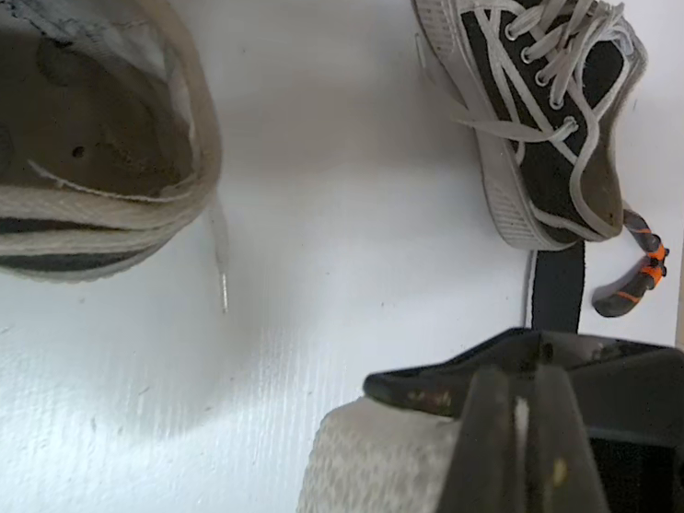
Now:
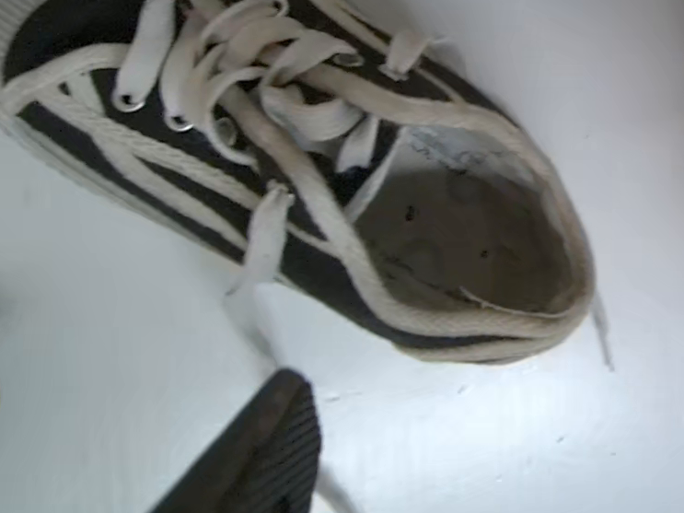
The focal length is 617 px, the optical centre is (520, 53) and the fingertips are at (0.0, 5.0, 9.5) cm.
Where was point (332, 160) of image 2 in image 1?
out of view
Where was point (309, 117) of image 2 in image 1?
out of view
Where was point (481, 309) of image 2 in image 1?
[54, 188]
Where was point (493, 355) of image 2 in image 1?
[64, 249]
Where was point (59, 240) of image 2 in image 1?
out of view
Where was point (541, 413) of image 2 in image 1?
[124, 362]
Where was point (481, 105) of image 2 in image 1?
out of view
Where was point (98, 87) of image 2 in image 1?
out of view
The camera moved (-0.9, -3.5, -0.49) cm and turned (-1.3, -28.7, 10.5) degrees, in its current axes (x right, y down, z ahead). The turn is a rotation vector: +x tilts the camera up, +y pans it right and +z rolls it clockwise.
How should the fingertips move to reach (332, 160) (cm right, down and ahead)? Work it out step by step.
Match in image 1: out of view, so can't triangulate
Depth by eye ≈ 18.6 cm
Right of the camera ≈ -5.7 cm
Down from the camera ≈ 3.0 cm
Offset = (right, down, depth) − fingertips = (-5.7, 3.0, 18.6) − (0.0, 5.0, 9.5) = (-5.7, -2.0, 9.1) cm
Is that point where the fingertips would close? no
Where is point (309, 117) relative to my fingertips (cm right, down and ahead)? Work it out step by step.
Match in image 1: out of view, so can't triangulate
Depth by eye ≈ 15.9 cm
Right of the camera = (x − centre x) × depth / focal length = (309 − 520) × 15.9 / 617 = -5.4 cm
Down from the camera = (y − centre y) × depth / focal length = (117 − 53) × 15.9 / 617 = 1.6 cm
Offset = (right, down, depth) − fingertips = (-5.4, 1.6, 15.9) − (0.0, 5.0, 9.5) = (-5.4, -3.4, 6.4) cm
Is that point where the fingertips would close? no
